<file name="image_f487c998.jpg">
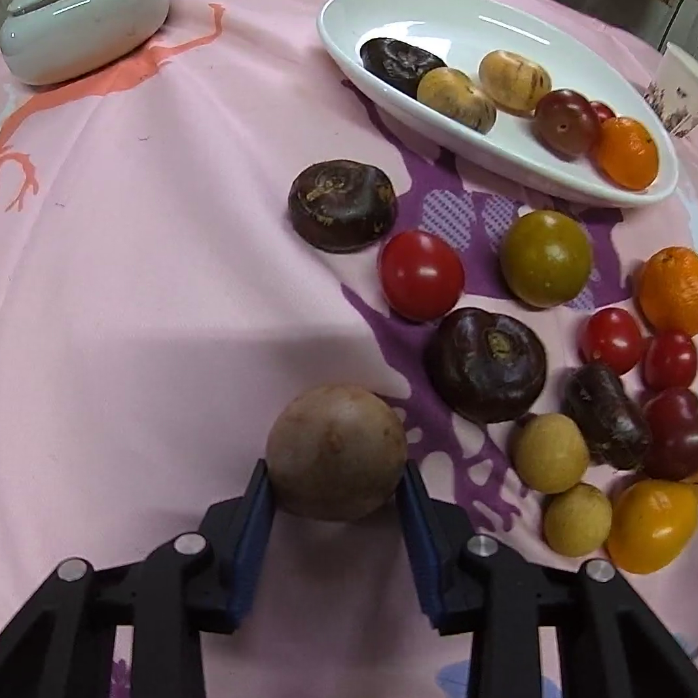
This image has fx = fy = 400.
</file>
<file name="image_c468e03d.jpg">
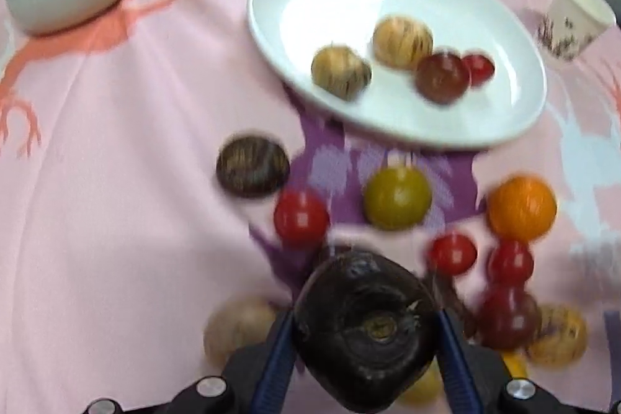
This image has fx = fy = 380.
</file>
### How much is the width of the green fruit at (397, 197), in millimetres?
39

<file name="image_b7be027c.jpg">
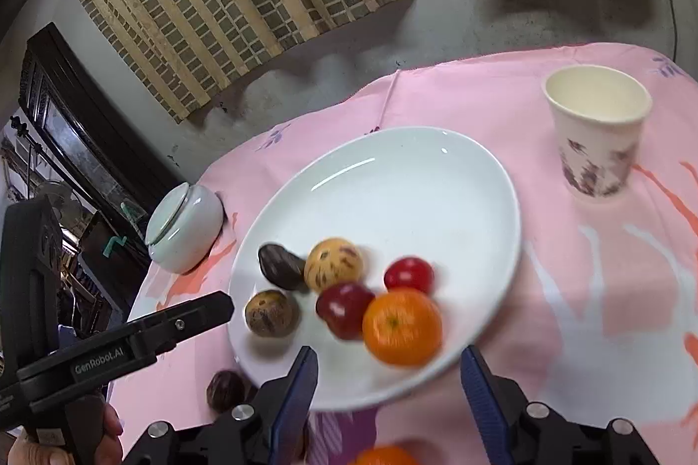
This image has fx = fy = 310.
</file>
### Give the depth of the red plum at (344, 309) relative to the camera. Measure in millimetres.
184

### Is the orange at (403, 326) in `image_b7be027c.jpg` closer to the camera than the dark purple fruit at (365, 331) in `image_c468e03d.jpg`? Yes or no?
no

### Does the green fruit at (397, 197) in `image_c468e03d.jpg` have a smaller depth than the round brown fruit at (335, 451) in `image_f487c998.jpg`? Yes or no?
no

